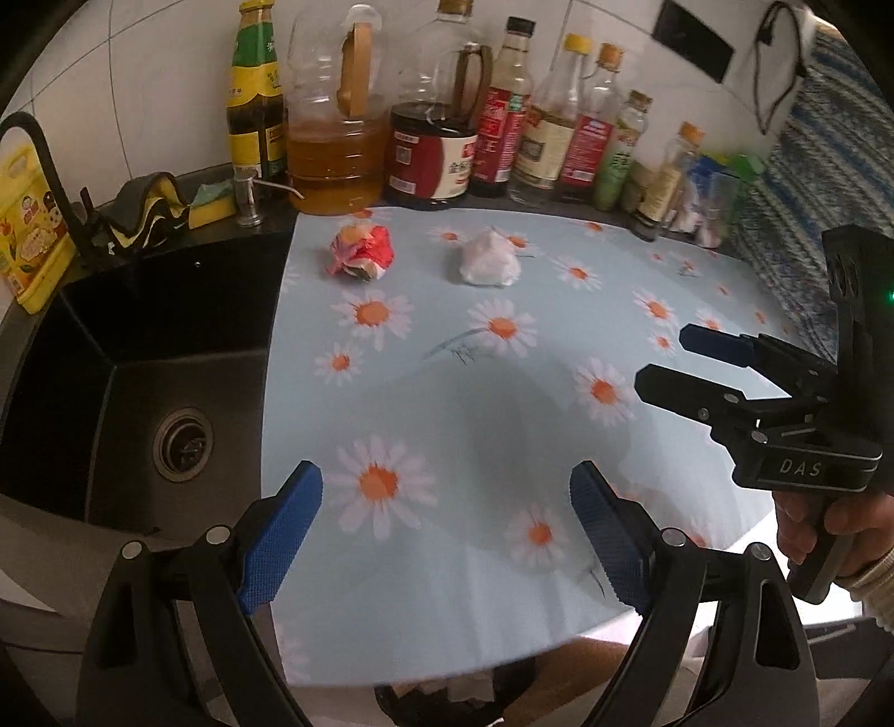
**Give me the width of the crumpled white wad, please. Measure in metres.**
To fit around the crumpled white wad, the fingers should spread 0.051 meters.

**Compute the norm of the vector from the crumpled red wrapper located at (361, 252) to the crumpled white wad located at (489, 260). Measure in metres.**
As the crow flies, the crumpled red wrapper to the crumpled white wad is 0.109 meters.

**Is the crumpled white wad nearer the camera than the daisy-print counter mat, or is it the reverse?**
Looking at the crumpled white wad and the daisy-print counter mat, what sits nearer the lens is the daisy-print counter mat.

